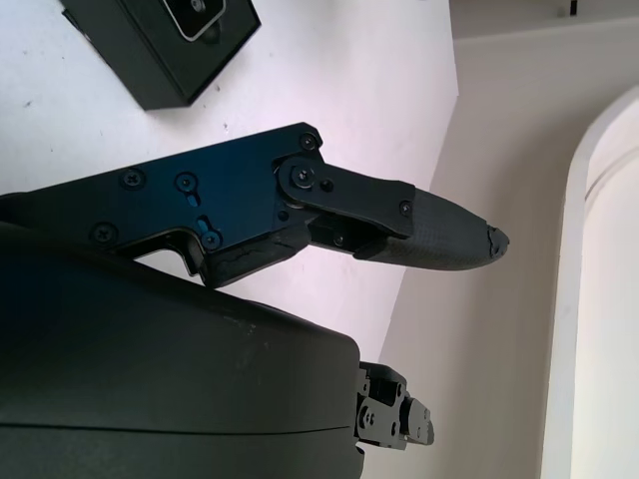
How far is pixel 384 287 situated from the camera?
2.294 feet

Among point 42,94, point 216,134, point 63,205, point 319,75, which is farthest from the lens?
point 319,75

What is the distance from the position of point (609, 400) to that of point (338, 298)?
57.3 cm

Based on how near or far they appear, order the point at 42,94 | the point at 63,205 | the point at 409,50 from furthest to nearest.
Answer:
the point at 409,50, the point at 42,94, the point at 63,205

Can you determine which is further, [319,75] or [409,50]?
[409,50]

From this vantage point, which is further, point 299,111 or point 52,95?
point 299,111

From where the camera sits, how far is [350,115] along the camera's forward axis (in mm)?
490

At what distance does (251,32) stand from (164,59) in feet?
0.25

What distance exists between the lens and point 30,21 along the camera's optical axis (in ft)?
0.59

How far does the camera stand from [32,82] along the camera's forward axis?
0.608 ft

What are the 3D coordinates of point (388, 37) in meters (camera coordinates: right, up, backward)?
(0.087, 0.291, -0.558)

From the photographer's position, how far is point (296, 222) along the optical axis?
0.294 feet

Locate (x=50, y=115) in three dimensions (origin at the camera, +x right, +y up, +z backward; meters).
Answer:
(-0.138, 0.062, -0.194)

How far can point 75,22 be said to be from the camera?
7.69 inches

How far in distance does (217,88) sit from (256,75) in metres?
0.05

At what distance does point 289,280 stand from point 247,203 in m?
0.33

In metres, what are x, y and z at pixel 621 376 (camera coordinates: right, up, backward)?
(0.549, -0.255, -0.726)

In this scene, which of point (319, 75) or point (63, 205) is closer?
point (63, 205)

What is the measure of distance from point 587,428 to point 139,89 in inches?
33.41

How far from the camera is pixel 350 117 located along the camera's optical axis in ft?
1.61

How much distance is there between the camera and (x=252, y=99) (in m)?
0.33

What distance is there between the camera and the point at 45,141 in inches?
7.62

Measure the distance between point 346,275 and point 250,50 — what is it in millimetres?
317
